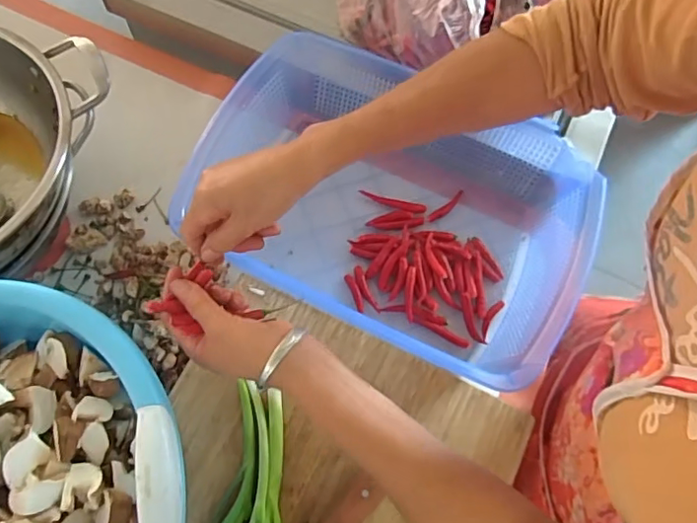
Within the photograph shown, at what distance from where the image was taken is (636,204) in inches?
52.08

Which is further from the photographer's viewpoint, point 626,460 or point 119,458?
point 119,458

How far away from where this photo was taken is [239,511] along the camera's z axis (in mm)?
502

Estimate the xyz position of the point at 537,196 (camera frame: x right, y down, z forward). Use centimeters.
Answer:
(21.5, -7.5, 66.0)

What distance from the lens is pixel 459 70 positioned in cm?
39.8

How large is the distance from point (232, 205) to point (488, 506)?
26.9cm

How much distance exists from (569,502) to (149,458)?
0.326m

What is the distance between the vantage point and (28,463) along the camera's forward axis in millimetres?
380

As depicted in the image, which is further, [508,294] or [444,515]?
[508,294]

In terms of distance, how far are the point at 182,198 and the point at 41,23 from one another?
0.375 meters

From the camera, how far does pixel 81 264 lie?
0.597 metres

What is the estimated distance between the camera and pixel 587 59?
0.375 metres

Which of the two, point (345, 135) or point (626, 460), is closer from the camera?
point (626, 460)

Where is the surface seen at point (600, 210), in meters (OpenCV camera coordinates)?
(0.242, -0.050, 0.563)

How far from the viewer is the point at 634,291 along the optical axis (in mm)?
1287

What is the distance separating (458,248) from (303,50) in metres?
0.281

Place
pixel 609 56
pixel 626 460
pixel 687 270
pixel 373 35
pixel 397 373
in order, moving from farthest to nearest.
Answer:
pixel 373 35 > pixel 397 373 > pixel 609 56 > pixel 687 270 > pixel 626 460

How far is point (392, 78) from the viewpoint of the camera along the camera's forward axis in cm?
60.8

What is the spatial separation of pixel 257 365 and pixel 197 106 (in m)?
0.425

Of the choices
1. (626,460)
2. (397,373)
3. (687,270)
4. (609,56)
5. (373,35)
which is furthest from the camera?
(373,35)

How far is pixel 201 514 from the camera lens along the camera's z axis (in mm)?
509

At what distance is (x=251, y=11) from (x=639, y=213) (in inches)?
40.31

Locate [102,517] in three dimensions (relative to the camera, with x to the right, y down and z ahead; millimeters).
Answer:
(-179, 185, 387)
